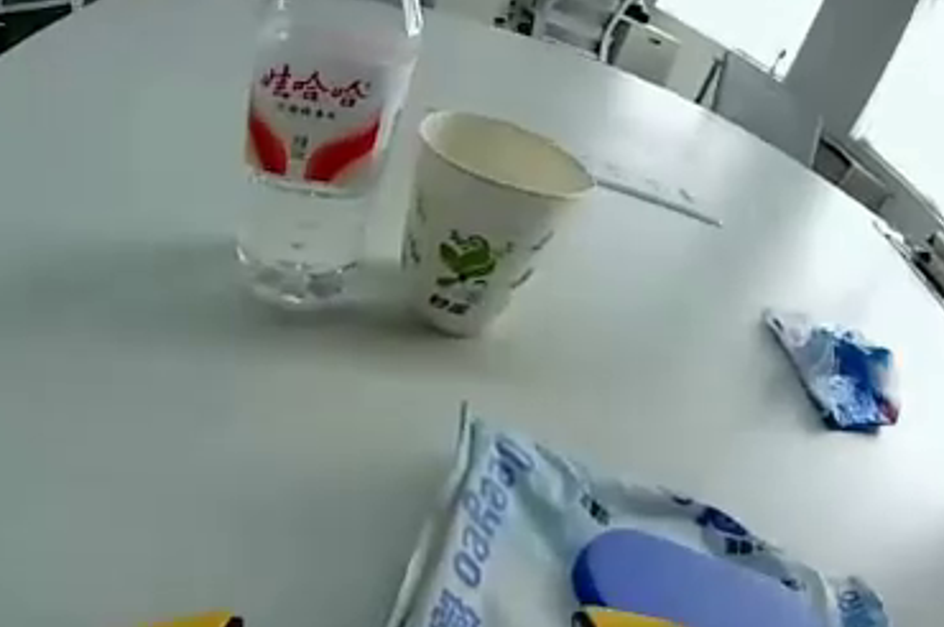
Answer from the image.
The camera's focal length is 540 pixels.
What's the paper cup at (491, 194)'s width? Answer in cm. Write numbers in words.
six centimetres
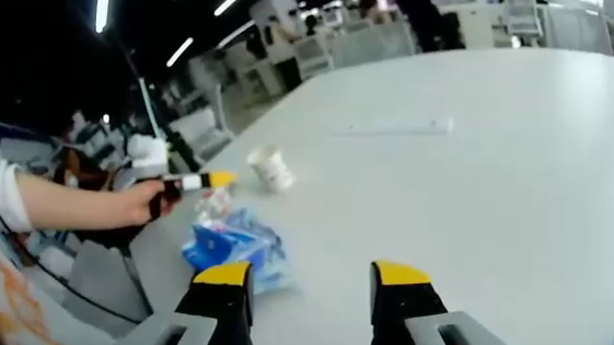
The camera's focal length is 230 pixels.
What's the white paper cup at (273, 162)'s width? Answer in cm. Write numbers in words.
six centimetres
